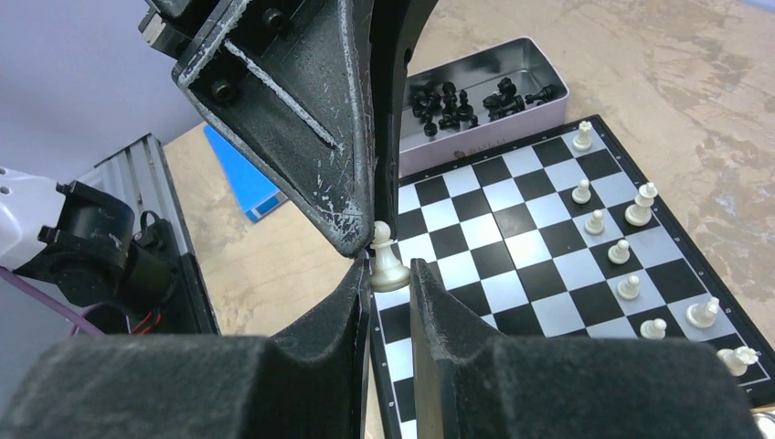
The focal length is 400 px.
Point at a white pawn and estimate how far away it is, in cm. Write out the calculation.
Pixel: (388, 279)
Endpoints: (390, 229), (390, 291)
Span in pixels = 291 - 229 = 62 px
Physical span ≈ 2.2 cm
Depth = focal length · physical span / span in pixels = 400 · 2.2 / 62 = 14.2 cm
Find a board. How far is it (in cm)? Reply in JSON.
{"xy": [491, 217], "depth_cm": 37.9}
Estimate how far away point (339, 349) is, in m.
0.068
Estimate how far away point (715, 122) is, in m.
0.389
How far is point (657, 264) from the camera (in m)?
0.318
